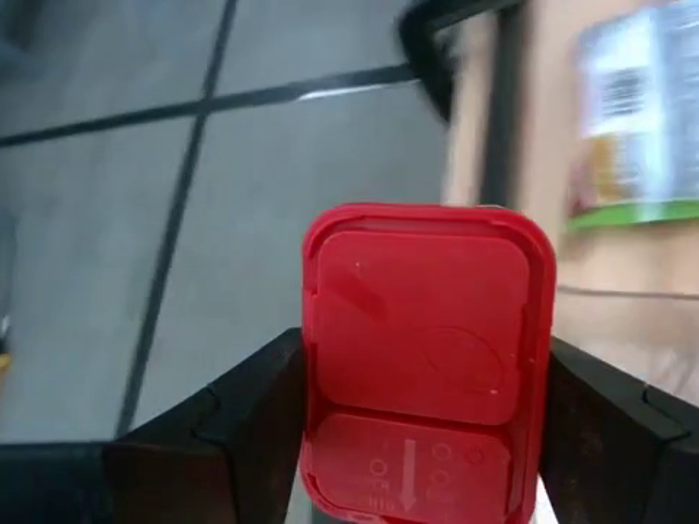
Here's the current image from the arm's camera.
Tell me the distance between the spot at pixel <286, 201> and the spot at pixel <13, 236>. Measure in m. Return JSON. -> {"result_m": 1.8}
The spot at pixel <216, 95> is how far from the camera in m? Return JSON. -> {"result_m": 2.1}
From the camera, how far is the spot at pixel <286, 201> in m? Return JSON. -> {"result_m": 1.7}
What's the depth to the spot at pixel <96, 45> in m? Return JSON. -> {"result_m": 2.8}
